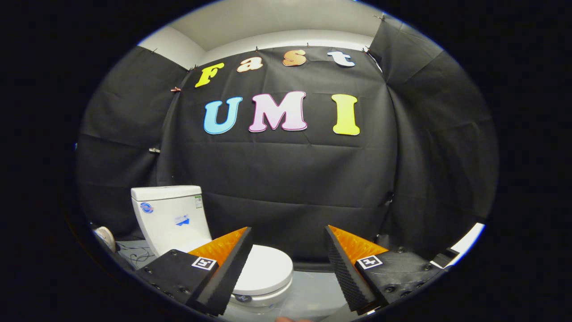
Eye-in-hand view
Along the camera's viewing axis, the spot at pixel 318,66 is 91.5 centimetres out.
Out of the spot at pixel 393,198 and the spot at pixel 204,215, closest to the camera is the spot at pixel 204,215.
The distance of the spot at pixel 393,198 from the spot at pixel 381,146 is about 39.6 centimetres.
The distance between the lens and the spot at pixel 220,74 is 103.9 centimetres.
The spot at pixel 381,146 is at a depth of 78.5 centimetres.
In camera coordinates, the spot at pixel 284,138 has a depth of 86.0 centimetres.
